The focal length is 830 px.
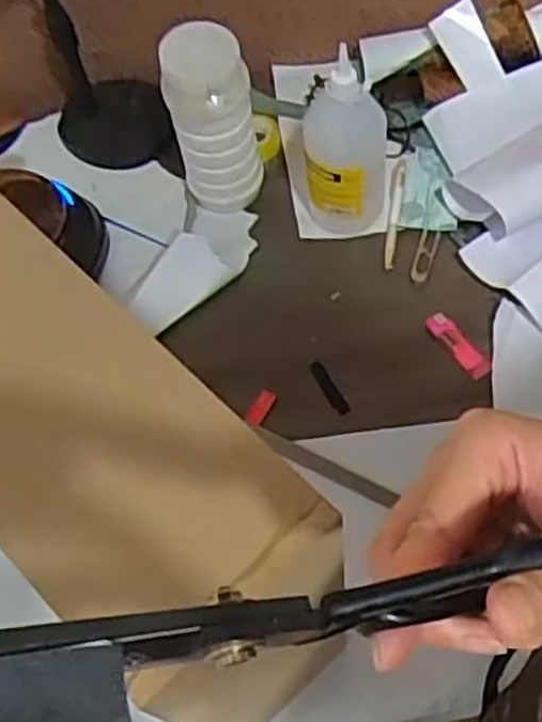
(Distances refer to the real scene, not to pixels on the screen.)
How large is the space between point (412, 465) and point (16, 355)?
41.0 cm

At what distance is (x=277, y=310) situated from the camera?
2.732 ft

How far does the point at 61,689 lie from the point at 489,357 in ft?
2.204

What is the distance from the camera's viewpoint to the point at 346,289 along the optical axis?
845 mm

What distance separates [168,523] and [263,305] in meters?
0.468

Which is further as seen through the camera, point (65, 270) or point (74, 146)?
point (74, 146)

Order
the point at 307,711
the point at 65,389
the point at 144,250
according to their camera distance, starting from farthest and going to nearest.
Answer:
the point at 144,250
the point at 307,711
the point at 65,389

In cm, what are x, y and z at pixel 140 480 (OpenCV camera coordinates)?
(-6.2, 5.7, 39.8)

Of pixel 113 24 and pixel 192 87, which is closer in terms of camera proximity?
pixel 192 87

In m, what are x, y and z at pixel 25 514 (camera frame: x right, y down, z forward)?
(-0.115, 0.073, 0.392)

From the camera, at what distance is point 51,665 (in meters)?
0.169

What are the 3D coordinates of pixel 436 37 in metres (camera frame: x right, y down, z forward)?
(0.176, -0.339, 0.915)

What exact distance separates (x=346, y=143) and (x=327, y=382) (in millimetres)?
219

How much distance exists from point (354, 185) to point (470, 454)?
586 mm

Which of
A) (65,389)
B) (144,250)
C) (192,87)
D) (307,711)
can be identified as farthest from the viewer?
(144,250)

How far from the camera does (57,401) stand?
0.418 m

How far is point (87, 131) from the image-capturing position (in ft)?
3.205

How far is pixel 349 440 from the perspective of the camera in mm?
761

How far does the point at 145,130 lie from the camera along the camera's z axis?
97.2 cm

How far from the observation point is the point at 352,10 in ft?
3.141

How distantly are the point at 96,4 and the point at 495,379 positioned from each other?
1.871 feet

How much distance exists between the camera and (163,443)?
40.6cm

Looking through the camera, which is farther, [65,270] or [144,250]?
[144,250]
